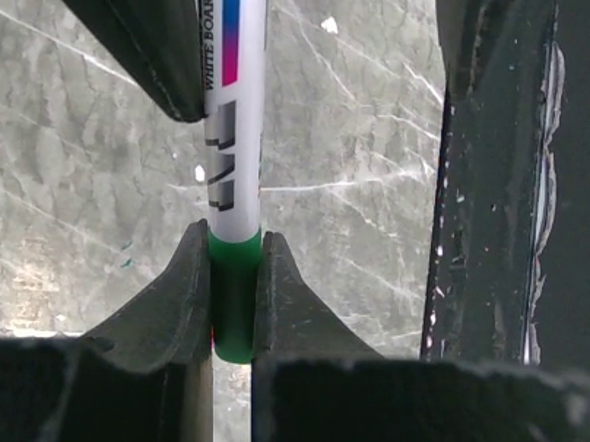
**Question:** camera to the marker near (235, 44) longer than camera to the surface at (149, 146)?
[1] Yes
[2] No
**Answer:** [2] No

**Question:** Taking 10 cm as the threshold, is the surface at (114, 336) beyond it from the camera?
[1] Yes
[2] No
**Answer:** [2] No

